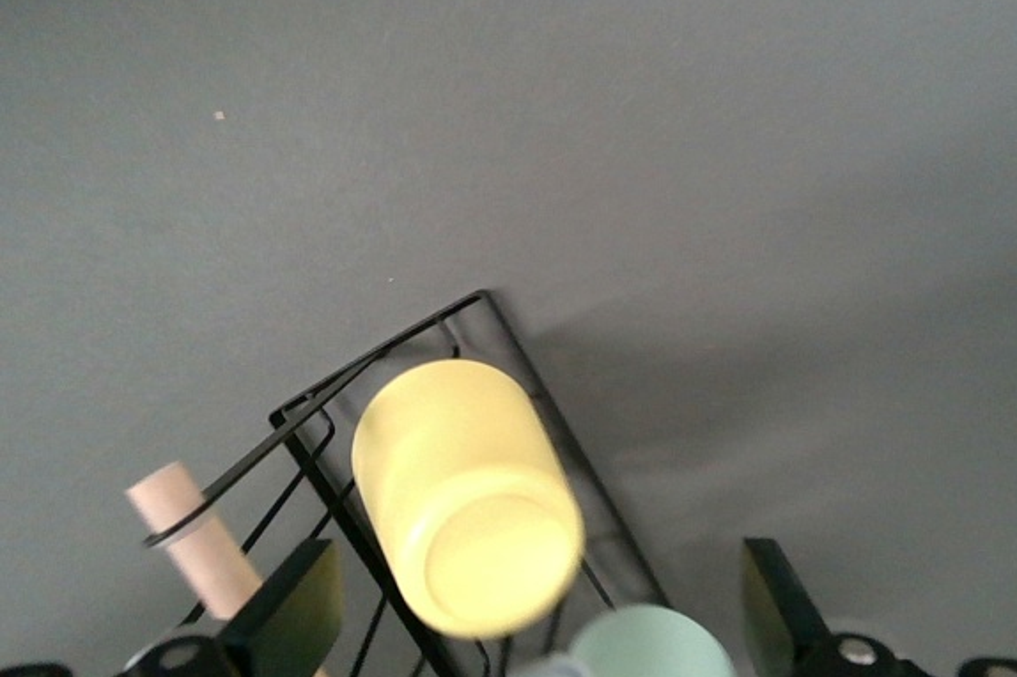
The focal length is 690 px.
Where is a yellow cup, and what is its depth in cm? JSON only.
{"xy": [473, 513], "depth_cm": 20.0}
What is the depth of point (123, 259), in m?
0.345
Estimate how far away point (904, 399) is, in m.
0.348
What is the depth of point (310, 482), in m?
0.362
